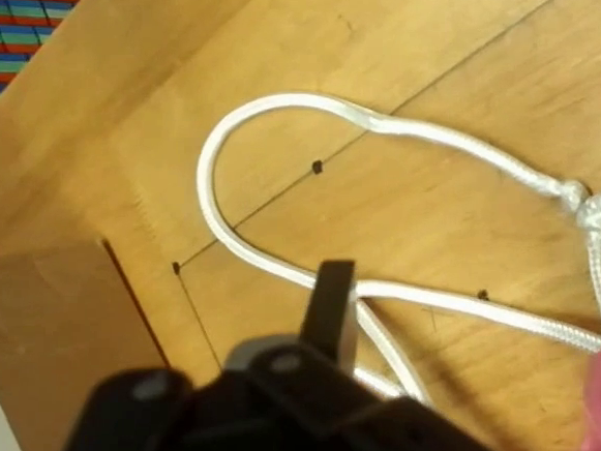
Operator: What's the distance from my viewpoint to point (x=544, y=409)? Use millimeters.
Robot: 260 millimeters, roughly.
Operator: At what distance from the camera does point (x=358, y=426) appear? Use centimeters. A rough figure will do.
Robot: Somewhere near 9 centimeters.
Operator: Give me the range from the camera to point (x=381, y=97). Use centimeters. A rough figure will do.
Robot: Maybe 28 centimeters.
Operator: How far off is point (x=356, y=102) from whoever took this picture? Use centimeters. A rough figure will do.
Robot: Estimated at 29 centimeters.
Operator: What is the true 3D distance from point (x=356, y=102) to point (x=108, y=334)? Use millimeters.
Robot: Straight line: 165 millimeters.
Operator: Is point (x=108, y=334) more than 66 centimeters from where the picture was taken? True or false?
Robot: false
